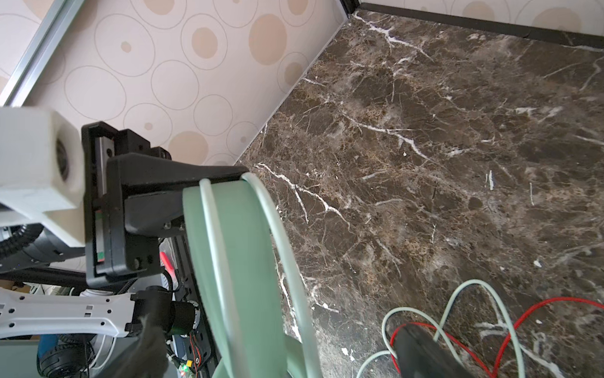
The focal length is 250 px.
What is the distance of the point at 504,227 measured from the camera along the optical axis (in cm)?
32.4

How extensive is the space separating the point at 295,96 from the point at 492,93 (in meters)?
0.40

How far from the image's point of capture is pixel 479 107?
1.290 ft

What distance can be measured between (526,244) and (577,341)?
9.1cm

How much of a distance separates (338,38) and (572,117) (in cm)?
46.7

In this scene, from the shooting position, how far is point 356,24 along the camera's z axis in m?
0.62

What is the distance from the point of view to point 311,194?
50.1 cm

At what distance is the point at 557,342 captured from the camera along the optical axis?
26.8cm

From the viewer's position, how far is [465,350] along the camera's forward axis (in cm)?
30.0

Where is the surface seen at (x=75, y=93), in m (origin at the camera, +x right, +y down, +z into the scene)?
(-0.459, -0.180, 0.477)

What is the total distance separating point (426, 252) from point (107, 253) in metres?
0.36

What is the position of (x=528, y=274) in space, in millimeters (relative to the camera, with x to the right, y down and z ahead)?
(249, 89, 298)

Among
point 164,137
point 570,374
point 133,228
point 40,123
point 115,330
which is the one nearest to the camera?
point 40,123

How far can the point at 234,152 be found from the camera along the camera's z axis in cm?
74.5

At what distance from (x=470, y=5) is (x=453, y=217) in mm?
361

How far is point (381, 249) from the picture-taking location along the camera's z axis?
39.2 centimetres

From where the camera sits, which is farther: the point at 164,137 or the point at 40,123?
the point at 164,137

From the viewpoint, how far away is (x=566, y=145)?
12.78 inches

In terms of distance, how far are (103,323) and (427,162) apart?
0.58 m

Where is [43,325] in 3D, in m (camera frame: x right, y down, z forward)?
(-0.385, 0.190, 0.341)

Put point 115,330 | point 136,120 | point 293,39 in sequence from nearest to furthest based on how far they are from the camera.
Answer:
point 115,330
point 136,120
point 293,39

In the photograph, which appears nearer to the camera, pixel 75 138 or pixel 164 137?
pixel 75 138
